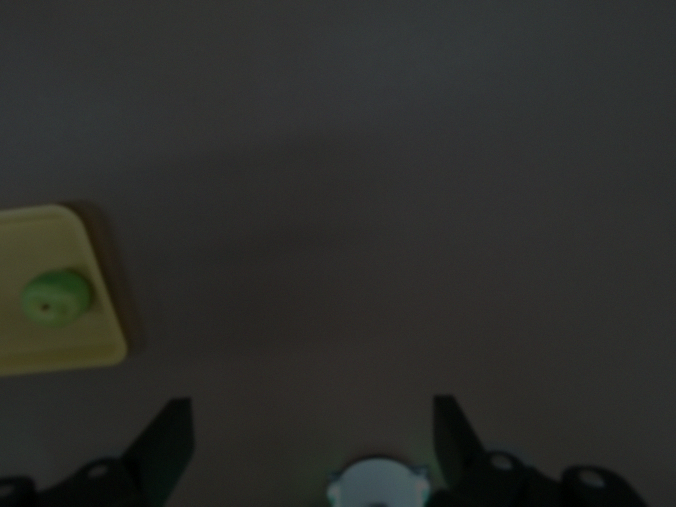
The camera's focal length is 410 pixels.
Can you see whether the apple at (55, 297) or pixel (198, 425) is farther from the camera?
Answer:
pixel (198, 425)
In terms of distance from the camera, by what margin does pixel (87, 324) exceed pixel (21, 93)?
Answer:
12.1 centimetres
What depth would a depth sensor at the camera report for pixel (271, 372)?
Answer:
67.8 centimetres
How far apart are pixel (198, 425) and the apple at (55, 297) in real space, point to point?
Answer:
32.6 centimetres
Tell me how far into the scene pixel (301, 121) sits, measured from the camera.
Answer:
53.7 centimetres
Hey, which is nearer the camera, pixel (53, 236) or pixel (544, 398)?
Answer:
pixel (53, 236)
